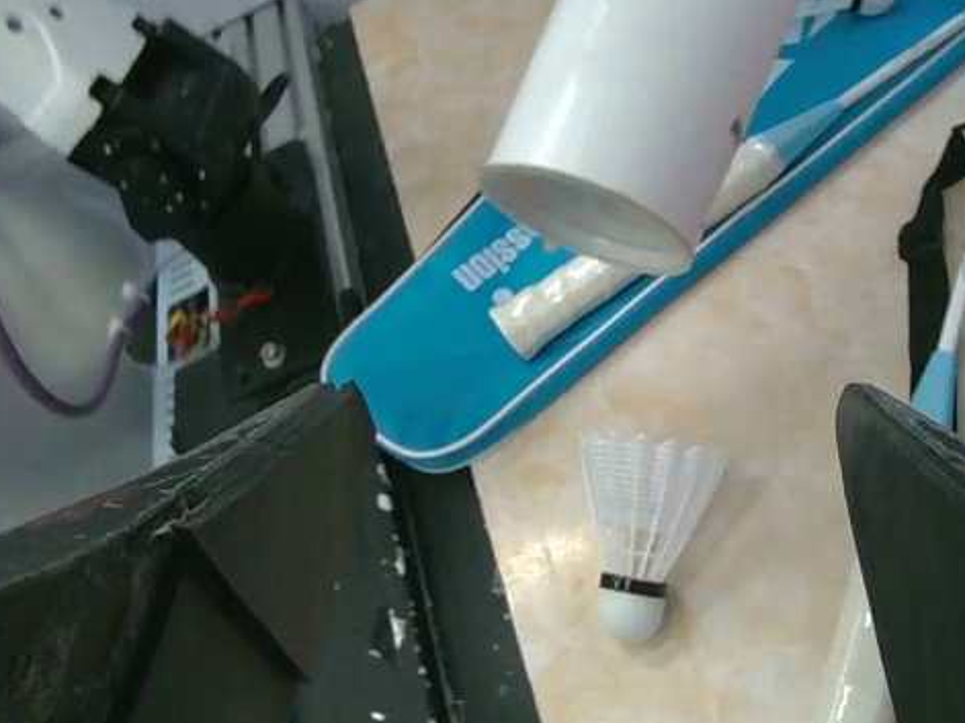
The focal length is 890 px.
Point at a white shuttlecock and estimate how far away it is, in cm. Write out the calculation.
Position in the image: (654, 478)
Opposite edges: (654, 441), (654, 633)
Span in pixels = 633 - 441 = 192 px
Physical span ~ 7.3 cm
Distance = focal length * physical span / span in pixels = 890 * 7.3 / 192 = 33.8 cm
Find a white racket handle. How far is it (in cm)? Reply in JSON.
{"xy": [533, 318], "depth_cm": 42.3}
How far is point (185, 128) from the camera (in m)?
0.424
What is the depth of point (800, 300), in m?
0.418
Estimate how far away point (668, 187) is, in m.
0.238
